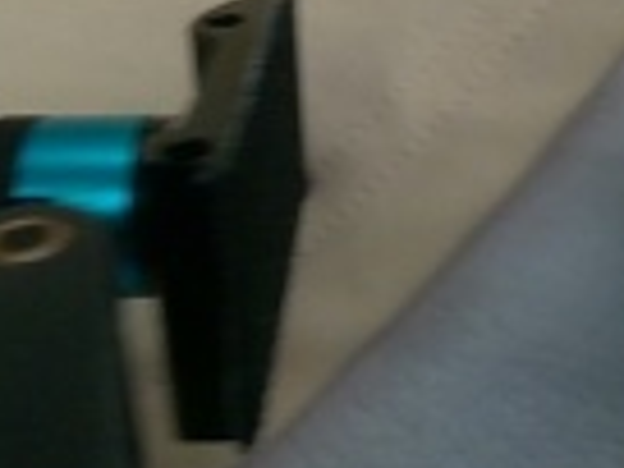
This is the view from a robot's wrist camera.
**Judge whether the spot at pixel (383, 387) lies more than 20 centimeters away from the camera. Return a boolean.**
false

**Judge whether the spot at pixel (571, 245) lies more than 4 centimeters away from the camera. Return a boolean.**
true

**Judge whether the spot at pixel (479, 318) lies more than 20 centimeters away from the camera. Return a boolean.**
false

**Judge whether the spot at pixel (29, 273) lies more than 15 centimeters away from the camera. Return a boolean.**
false

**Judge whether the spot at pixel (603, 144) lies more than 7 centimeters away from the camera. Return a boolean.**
true

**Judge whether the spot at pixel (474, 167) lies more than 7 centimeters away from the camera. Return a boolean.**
true

